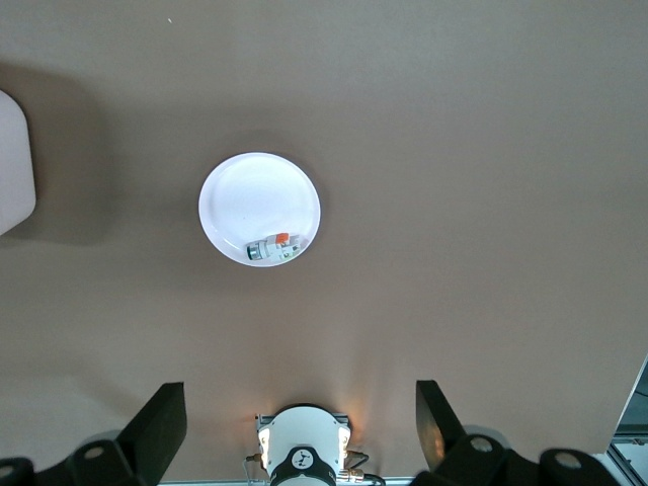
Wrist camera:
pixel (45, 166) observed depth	57.4 cm
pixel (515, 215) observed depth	62.8 cm
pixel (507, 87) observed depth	55.0 cm
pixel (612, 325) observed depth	72.2 cm
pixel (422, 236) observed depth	63.8 cm
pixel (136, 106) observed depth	54.6 cm
